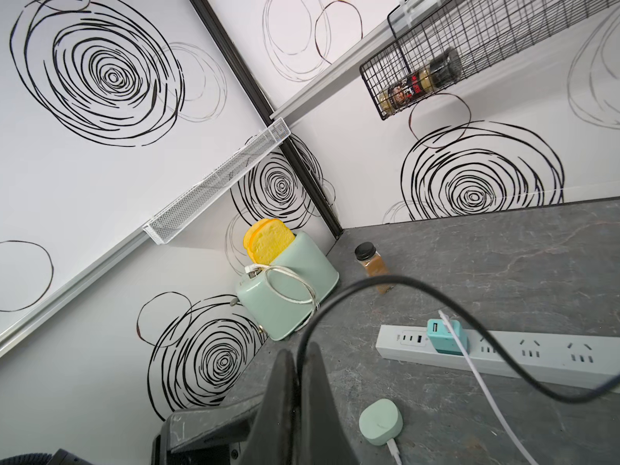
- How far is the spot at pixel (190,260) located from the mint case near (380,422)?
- 531 mm.
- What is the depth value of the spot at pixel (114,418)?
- 532 mm.
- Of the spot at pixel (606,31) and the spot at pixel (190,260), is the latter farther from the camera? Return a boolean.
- True
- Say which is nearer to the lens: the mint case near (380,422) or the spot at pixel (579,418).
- The spot at pixel (579,418).
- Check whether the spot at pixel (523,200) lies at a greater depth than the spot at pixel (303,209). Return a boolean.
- False
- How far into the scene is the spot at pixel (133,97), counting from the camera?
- 594 mm.
